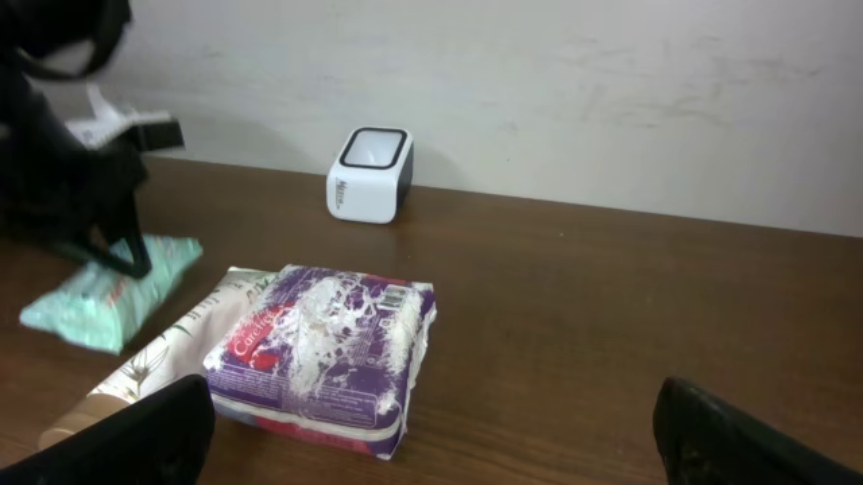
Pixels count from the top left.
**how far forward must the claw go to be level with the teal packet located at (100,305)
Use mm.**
202 millimeters

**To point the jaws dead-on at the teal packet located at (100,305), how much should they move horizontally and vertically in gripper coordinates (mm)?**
left 247 millimeters; down 108 millimeters

